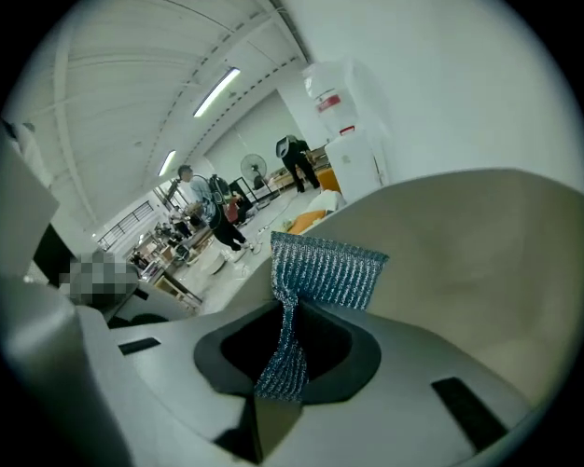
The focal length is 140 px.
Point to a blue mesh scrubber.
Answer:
(316, 272)

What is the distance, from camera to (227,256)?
2.393 meters

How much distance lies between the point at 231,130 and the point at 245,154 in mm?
841

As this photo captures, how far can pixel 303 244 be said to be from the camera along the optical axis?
11.0 centimetres

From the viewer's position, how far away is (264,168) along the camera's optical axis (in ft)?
12.580

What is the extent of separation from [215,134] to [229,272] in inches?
165.53

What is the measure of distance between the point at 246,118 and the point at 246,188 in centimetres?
206.7

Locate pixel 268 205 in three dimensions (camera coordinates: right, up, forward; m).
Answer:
(-0.631, 0.743, 3.657)

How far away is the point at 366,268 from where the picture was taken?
0.102 meters

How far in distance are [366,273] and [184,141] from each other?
4.896 m

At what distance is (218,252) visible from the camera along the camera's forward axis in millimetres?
2334

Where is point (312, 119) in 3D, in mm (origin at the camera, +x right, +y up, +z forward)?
(462, 2614, 2692)

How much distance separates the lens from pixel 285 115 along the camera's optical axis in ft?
9.422

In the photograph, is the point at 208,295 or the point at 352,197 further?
the point at 208,295

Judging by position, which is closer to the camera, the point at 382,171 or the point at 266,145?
the point at 382,171

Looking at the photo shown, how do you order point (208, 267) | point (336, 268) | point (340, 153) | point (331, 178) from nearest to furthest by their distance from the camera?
point (336, 268) < point (340, 153) < point (331, 178) < point (208, 267)

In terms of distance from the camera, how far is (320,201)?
1364 millimetres

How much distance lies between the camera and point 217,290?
1.783m
